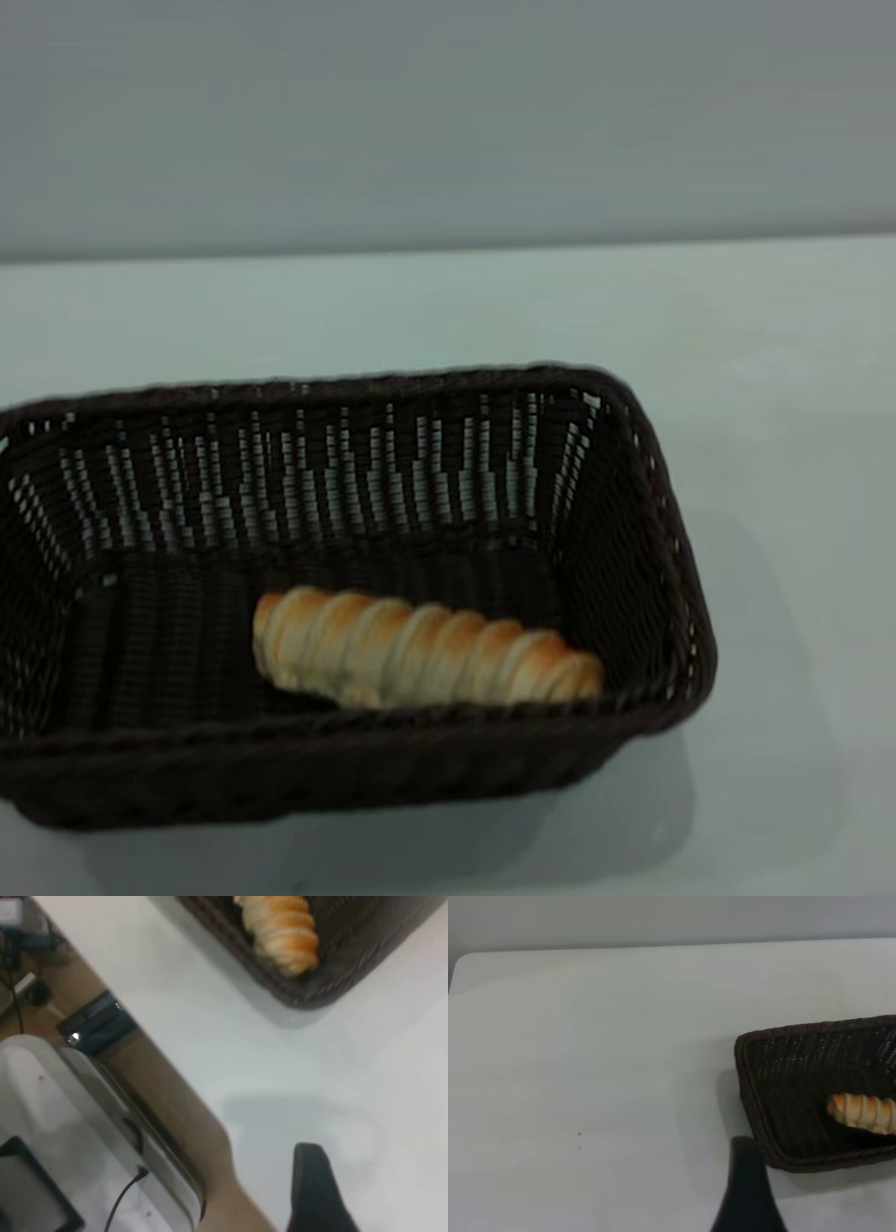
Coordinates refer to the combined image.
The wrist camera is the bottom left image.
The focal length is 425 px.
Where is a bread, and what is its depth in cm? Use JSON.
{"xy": [280, 928], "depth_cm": 35.6}
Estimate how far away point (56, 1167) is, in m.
0.73
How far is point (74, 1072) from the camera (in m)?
0.78
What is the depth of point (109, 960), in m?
0.43
